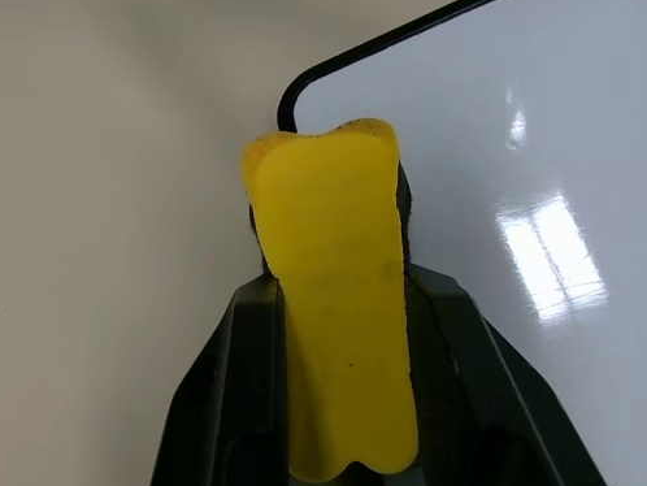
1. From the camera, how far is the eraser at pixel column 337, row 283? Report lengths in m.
It's 0.092 m away.
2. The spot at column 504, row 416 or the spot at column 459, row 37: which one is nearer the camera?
That would be the spot at column 504, row 416.
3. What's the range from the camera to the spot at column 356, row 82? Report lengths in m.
It's 0.122 m away.
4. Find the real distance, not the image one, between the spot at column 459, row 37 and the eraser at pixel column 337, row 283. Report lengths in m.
0.067 m or so.
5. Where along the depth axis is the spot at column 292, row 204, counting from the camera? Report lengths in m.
The spot at column 292, row 204 sits about 0.096 m away.
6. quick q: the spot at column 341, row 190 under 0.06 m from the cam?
no
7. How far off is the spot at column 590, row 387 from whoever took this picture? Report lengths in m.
Close to 0.094 m.
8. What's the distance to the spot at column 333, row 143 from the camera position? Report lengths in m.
It's 0.099 m away.
